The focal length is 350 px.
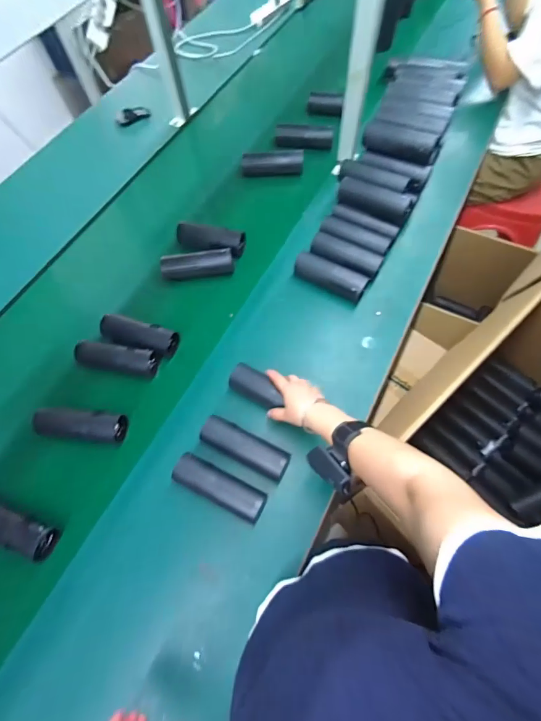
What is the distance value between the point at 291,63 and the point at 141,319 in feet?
4.635

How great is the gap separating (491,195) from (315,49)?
0.982 metres

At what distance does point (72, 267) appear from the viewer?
3.604 feet

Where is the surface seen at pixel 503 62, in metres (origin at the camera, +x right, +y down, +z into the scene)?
(0.661, -0.847, 1.005)

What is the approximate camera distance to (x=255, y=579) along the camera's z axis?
0.592m

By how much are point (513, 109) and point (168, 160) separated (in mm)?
1079

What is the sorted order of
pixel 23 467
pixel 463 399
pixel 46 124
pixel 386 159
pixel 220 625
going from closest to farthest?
pixel 220 625, pixel 23 467, pixel 386 159, pixel 463 399, pixel 46 124

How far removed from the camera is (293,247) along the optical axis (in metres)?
0.834

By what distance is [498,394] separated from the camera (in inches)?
39.50

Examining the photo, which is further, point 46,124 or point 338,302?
point 46,124

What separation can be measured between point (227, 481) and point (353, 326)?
420 mm

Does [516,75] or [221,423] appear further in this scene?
[516,75]

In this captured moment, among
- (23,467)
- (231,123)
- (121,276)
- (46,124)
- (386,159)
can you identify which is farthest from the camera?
(46,124)

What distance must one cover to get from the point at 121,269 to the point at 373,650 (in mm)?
1260

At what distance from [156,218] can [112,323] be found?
2.111ft

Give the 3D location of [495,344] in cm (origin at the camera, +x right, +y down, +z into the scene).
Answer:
(43.8, -3.2, 68.8)

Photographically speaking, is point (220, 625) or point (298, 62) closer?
point (220, 625)

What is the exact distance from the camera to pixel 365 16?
2.262ft

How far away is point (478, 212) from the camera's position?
4.254ft

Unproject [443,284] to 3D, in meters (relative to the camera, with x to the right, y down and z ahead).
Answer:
(0.741, -0.323, 1.512)

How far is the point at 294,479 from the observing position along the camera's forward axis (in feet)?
2.078

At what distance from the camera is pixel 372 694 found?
19.7cm

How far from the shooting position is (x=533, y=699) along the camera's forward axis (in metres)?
0.154
